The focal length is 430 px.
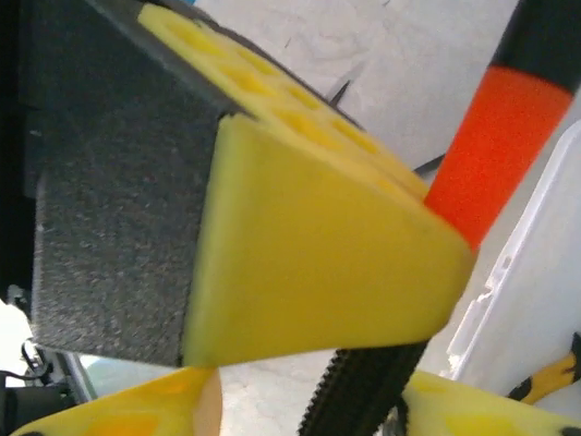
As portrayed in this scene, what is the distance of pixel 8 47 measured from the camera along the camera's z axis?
72 millimetres

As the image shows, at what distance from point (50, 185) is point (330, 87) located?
0.383 m

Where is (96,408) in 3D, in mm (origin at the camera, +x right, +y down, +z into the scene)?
(-32, 32, 70)

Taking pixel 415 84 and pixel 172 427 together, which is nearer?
pixel 172 427

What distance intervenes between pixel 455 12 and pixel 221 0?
33.0 centimetres

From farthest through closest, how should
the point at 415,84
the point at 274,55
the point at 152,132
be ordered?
the point at 274,55, the point at 415,84, the point at 152,132

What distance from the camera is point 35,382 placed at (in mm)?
533

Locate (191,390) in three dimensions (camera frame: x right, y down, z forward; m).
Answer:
(-0.018, 0.031, 0.076)

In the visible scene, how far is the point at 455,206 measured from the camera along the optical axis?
0.061 meters

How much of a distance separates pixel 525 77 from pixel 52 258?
0.234 ft

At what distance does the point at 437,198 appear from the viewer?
2.48 inches

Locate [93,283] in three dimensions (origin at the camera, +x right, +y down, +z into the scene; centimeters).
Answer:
(-2.9, 1.0, 6.3)

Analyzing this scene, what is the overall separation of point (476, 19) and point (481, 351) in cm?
26.5

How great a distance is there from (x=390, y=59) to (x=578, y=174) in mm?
188

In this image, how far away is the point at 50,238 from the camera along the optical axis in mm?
65

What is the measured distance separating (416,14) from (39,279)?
0.405 meters

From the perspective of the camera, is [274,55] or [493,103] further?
[274,55]

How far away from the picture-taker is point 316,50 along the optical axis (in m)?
0.444

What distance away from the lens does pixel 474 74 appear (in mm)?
339

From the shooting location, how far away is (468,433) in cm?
6.8

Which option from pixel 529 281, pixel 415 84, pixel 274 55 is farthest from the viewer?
pixel 274 55

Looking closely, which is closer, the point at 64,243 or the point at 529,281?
the point at 64,243

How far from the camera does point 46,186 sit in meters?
0.063
